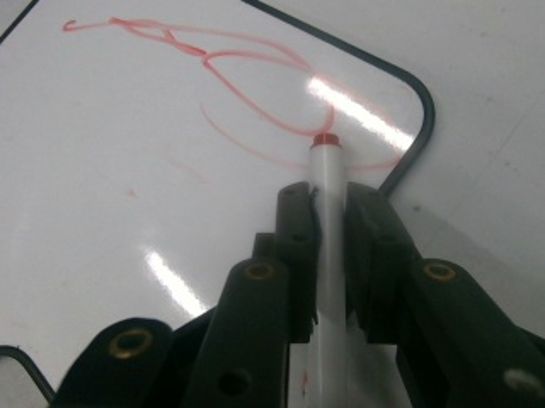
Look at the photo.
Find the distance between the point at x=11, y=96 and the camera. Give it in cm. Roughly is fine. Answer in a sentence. It's roughly 18 cm from the lens.
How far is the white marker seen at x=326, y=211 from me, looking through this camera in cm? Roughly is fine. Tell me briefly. Close to 10 cm.
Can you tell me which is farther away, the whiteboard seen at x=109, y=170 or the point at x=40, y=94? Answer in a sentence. The point at x=40, y=94 is deeper.
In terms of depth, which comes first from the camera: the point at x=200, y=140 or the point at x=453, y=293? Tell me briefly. The point at x=453, y=293, I think.
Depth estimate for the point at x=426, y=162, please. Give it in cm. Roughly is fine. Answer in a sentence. It's roughly 12 cm from the lens.
